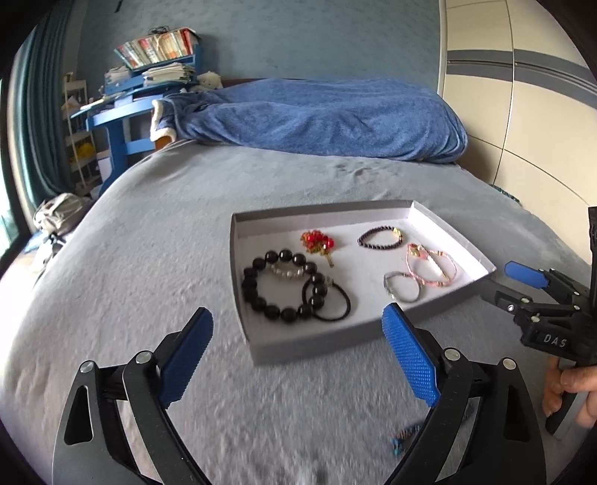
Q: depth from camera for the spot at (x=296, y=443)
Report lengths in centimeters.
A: 11.0 cm.
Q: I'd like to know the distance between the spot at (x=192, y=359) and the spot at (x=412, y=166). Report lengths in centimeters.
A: 88.5 cm.
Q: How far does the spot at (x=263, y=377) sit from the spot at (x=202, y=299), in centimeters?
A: 10.1 cm.
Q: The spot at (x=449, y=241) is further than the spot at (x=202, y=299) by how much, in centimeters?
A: 7.7 cm.
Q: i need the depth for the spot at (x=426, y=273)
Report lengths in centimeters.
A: 25.4 cm.
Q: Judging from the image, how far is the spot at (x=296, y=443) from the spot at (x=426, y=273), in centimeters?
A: 23.6 cm.
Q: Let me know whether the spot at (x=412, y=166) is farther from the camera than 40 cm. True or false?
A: True.
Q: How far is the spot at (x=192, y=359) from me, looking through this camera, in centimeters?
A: 8.2 cm.
